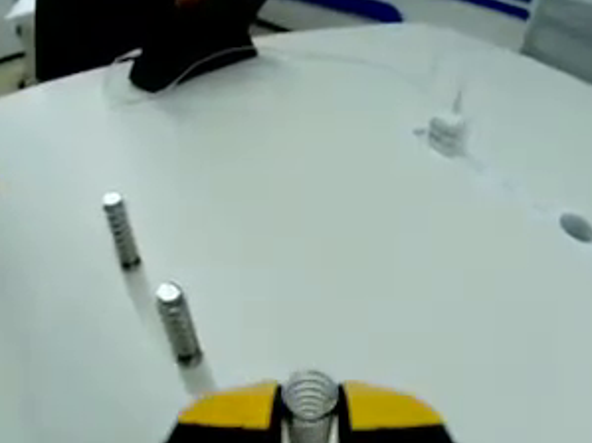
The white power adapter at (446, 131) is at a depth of 41 cm.
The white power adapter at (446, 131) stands 4 cm high.
